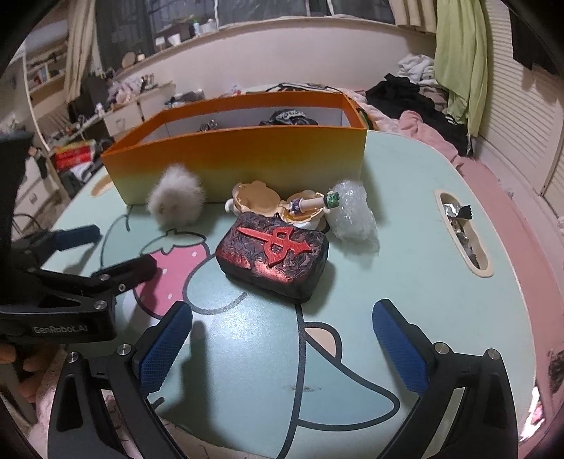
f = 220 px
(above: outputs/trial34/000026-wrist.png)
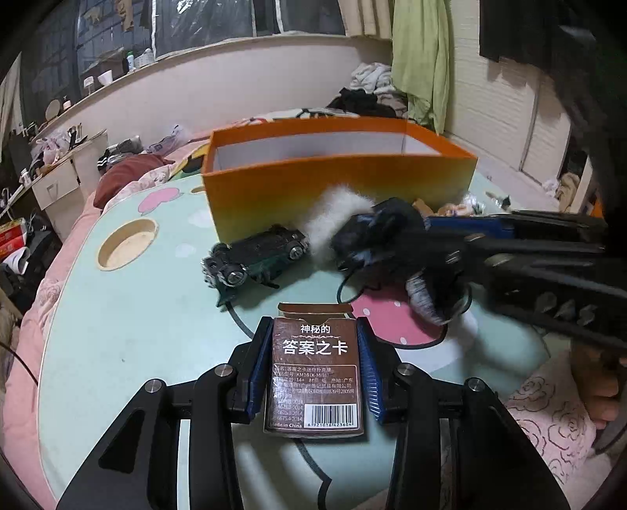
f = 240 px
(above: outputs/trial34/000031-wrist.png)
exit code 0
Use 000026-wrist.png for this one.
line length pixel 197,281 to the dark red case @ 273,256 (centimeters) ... 6
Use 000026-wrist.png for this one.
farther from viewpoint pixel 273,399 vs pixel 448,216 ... pixel 448,216
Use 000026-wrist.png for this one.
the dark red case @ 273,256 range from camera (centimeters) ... 11
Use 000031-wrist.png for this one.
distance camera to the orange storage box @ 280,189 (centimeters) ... 14
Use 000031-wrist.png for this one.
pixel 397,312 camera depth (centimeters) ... 14
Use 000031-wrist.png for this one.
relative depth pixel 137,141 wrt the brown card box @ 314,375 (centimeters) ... 88
